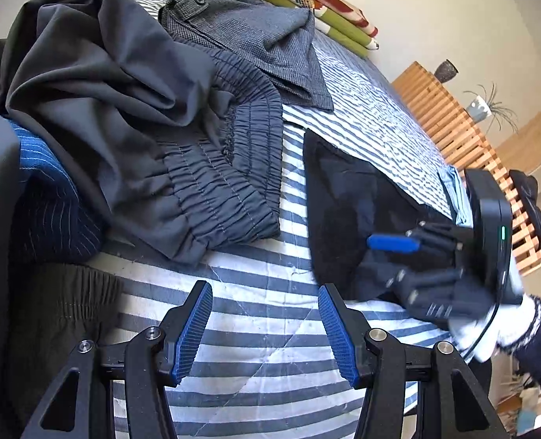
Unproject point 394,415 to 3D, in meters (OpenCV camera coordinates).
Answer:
(0.032, 0.049, 0.040)

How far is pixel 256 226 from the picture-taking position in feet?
0.532

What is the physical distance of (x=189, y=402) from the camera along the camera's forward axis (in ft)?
0.379

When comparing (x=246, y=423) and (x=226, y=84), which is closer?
(x=246, y=423)

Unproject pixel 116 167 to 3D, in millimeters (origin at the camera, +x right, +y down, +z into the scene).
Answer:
(-84, -30, 113)

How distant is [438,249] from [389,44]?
72.95 inches

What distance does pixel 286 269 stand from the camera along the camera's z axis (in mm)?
200

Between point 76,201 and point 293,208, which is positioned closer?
point 76,201

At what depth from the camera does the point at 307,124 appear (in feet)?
1.136

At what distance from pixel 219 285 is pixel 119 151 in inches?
4.41

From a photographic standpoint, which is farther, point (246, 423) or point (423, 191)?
point (423, 191)

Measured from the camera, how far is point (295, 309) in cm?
18.7

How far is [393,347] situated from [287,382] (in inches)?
4.79

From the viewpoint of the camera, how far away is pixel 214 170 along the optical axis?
6.69 inches

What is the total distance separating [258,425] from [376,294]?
165 millimetres

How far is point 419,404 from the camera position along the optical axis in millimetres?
52

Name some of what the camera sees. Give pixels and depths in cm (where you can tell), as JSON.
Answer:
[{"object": "striped bedspread", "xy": [264, 331], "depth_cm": 16.6}, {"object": "grey checked garment", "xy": [264, 45], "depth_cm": 28.2}, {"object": "wooden slatted bench", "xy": [473, 143]}, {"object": "blue pinstriped garment", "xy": [52, 206]}]

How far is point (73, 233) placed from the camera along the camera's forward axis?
100 mm
